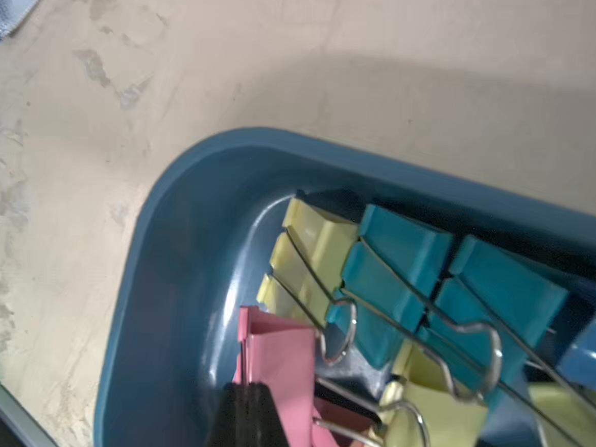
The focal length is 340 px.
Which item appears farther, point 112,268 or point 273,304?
point 112,268

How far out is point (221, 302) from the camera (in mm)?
179

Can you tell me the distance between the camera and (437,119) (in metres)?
0.150

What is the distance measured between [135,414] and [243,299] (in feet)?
0.222

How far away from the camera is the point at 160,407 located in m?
0.156

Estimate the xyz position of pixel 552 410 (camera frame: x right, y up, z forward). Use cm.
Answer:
(7.8, -5.5, 12.4)

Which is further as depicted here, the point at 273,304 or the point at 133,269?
the point at 273,304

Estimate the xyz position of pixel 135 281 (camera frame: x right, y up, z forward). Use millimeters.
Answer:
(-62, -21, 123)

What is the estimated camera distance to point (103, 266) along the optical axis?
21.6 cm

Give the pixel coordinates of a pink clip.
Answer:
(279, 358)

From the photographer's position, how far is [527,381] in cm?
12.9

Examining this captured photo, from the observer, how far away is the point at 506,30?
5.55 inches

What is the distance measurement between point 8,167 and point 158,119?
159 millimetres

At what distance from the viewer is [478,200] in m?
0.086

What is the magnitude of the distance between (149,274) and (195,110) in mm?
97

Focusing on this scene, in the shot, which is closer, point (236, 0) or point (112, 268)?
point (236, 0)

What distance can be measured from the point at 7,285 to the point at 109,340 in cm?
20.8

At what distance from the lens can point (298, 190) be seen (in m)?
0.163
